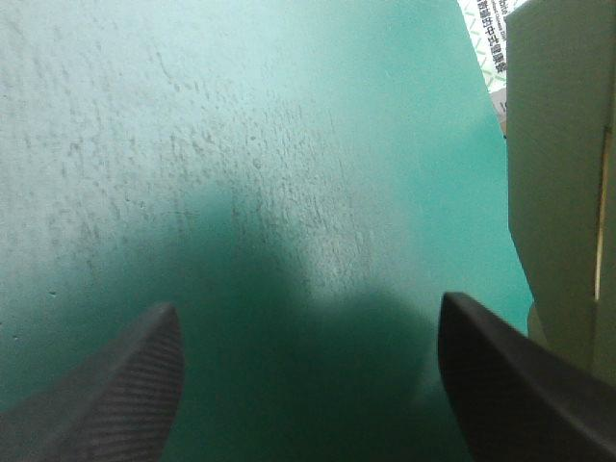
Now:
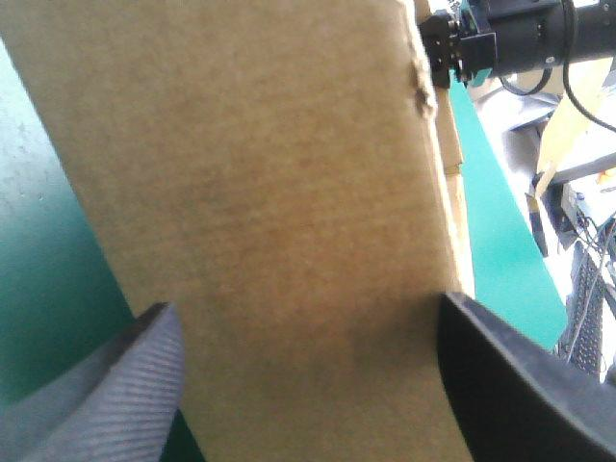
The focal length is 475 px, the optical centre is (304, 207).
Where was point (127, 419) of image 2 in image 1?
on the gripper
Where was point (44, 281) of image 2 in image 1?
[138, 284]
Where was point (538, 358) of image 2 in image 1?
on the gripper
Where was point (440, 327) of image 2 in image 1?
on the gripper
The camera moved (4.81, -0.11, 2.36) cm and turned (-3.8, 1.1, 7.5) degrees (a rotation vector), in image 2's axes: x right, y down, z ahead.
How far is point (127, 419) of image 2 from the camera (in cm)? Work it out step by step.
Match in image 1: it moves with the camera, so can't triangulate
Estimated depth ≈ 8.7 cm
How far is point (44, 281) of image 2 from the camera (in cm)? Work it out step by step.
Match in image 1: (138, 284)
Lens distortion: small
With the camera's turn undone = (138, 284) rotated by (3.8, -1.1, -7.5) degrees = (139, 274)
Parallax in x = 139 - 44 = 95 px
Pixels from centre = 139 - 304 = -165 px
Depth = (focal length · move right - pixels from centre · move ahead) / parallax = (475 · 4.81 - (-165) · 2.36) / 95 = (2284.75 - (-389.4)) / 95 = 2674.15 / 95 = 28.1 cm
